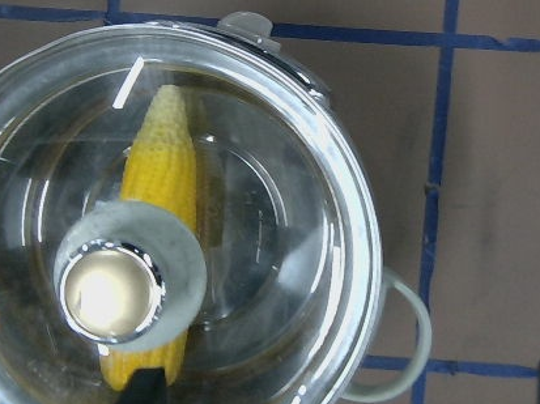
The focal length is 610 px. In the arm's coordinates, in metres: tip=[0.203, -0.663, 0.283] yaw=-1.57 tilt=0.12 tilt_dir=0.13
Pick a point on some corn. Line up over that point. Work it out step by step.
Corn: at (160, 173)
Spot straight below the gripper: (331, 265)
Gap right in the image: about -0.098 m
Gap up in the image: about 0.053 m
Image right, in the arm's axes = (cos(yaw), sin(yaw)) = (cos(-1.57), sin(-1.57)) = (0.001, -1.000)
Image up, in the arm's axes = (-sin(yaw), cos(yaw)) = (1.000, 0.001)
Move = gap right * image right + gap up * image up = -0.098 * (0.001, -1.000) + 0.053 * (1.000, 0.001) = (0.053, 0.098) m
Goal = tip + move = (0.203, -0.663) + (0.053, 0.098) = (0.256, -0.565) m
Distance to move = sqrt(0.053^2 + 0.098^2) = 0.111 m
Lined up already (within 0.02 m)? 0.111 >= 0.02, so no
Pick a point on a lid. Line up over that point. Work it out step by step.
Lid: at (17, 241)
Spot straight below the gripper: (331, 265)
Gap right in the image: about -0.187 m
Gap up in the image: about 0.014 m
Image right, in the arm's axes = (cos(yaw), sin(yaw)) = (cos(-1.57), sin(-1.57)) = (0.001, -1.000)
Image up, in the arm's axes = (-sin(yaw), cos(yaw)) = (1.000, 0.001)
Move = gap right * image right + gap up * image up = -0.187 * (0.001, -1.000) + 0.014 * (1.000, 0.001) = (0.014, 0.187) m
Goal = tip + move = (0.203, -0.663) + (0.014, 0.187) = (0.217, -0.476) m
Distance to move = sqrt(0.014^2 + 0.187^2) = 0.188 m
Lined up already (within 0.02 m)? 0.188 >= 0.02, so no
